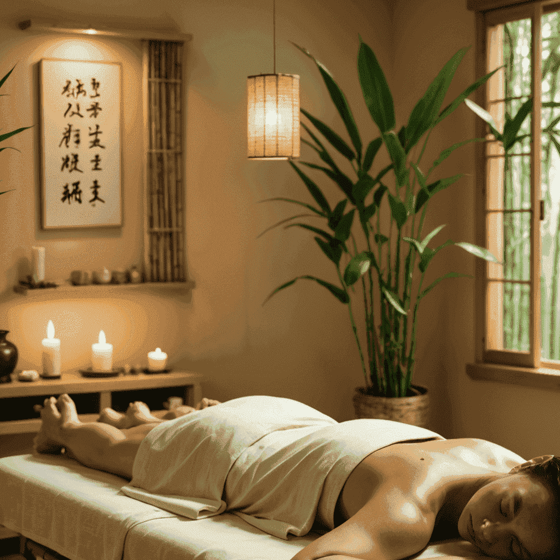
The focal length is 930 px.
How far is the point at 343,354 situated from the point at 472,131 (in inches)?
50.9

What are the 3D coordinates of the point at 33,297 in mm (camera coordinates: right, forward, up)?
(-1054, 4058, -77)

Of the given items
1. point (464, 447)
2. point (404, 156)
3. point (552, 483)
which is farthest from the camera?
point (404, 156)

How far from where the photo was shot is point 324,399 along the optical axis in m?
4.74

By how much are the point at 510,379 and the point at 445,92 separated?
51.6 inches

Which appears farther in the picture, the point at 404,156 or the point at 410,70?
the point at 410,70

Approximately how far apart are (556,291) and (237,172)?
1784 millimetres

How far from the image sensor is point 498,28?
4268 millimetres

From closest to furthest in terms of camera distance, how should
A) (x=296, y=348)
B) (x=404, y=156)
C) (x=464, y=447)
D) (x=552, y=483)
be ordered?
(x=552, y=483)
(x=464, y=447)
(x=404, y=156)
(x=296, y=348)

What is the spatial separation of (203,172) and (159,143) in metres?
0.26

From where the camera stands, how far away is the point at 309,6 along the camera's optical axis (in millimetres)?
4644

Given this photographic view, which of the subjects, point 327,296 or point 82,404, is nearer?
point 82,404

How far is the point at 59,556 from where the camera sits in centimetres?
238

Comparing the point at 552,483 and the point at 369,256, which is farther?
the point at 369,256

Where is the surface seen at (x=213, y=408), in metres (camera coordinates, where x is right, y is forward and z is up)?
(-0.18, 2.59, -0.36)

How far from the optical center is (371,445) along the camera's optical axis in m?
2.06

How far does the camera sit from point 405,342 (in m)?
4.18

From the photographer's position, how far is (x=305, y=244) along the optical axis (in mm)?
4666

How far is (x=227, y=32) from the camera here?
14.6 ft

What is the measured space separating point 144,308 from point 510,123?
1821 mm

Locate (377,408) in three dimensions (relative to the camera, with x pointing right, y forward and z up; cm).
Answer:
(41, 392, -54)

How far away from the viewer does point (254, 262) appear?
14.9ft

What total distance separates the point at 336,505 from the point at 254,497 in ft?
0.85
